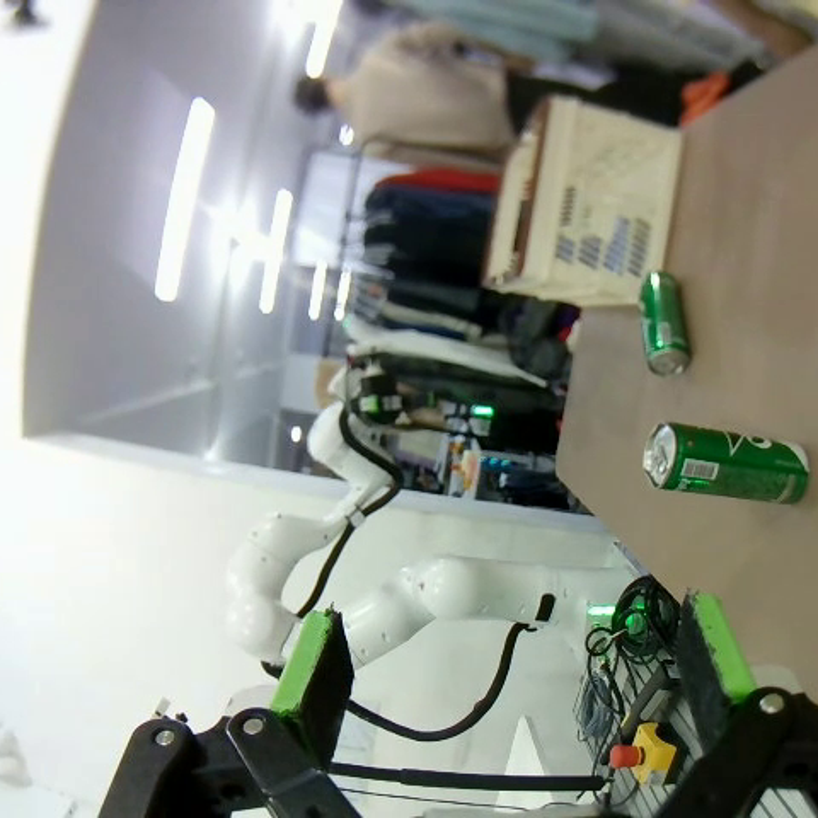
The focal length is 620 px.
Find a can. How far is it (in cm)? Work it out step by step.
Pixel: (685, 459)
Endpoints: (721, 494), (731, 432)
Apparent span = √((731 − 721)² + (494 − 432)²) = 63 px
True span ≈ 4.8 cm
Distance from the camera = focal length × true span ÷ apparent span = 620 × 4.8 ÷ 63 = 47.2 cm
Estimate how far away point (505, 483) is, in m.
3.366
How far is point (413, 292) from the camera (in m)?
2.054
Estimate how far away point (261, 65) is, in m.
3.279
